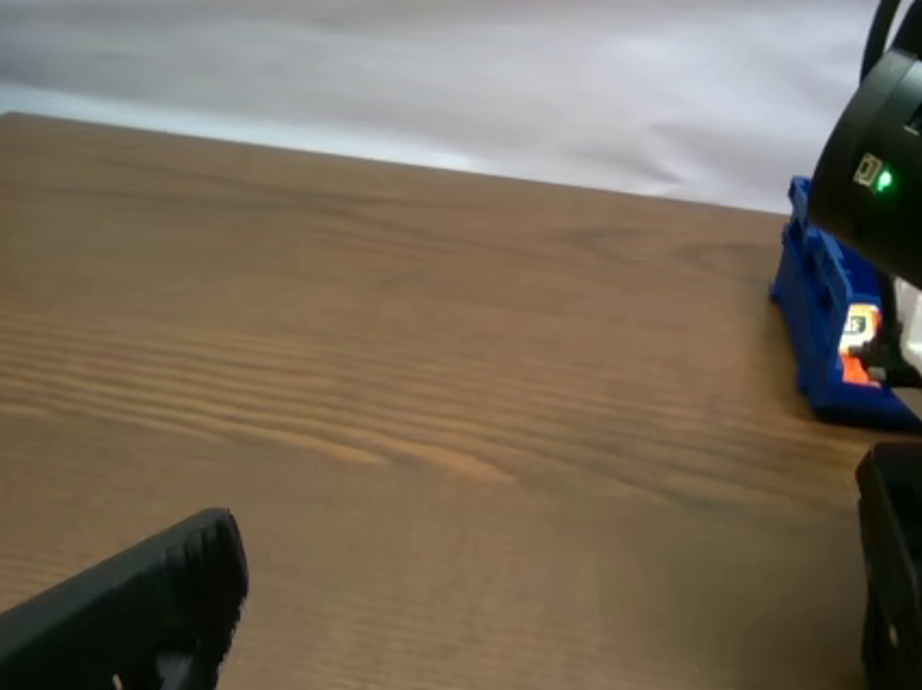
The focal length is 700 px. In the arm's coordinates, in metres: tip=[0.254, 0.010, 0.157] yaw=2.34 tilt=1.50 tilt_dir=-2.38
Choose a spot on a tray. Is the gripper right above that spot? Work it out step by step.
Tray: at (821, 334)
Spot straight below the gripper: below the picture
Offset right in the picture ≈ 0.139 m
Offset up in the picture ≈ 0.265 m
Picture right, in the arm's axes = (cos(yaw), sin(yaw)) = (cos(2.34), sin(2.34)) = (-0.696, 0.718)
Picture up, in the arm's axes = (-sin(yaw), cos(yaw)) = (-0.718, -0.696)
Move = offset right · picture right + offset up · picture up = 0.139 · (-0.696, 0.718) + 0.265 · (-0.718, -0.696) = (-0.287, -0.085) m
Goal = tip + move = (0.254, 0.010) + (-0.287, -0.085) = (-0.033, -0.075) m
Distance to move = √((-0.287)² + (-0.085)²) = 0.299 m
Lined up (within 0.02 m)? 0.299 ≥ 0.02, so no
